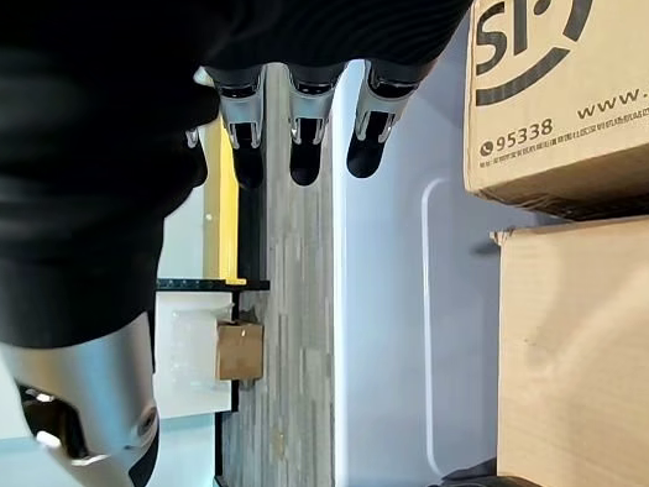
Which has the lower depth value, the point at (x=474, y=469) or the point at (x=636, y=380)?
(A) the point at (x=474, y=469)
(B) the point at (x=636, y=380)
B
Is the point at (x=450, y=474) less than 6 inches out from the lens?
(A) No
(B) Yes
A
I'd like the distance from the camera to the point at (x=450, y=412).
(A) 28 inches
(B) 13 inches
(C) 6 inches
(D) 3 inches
B
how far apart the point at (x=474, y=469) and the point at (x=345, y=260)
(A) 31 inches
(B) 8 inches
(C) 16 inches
B
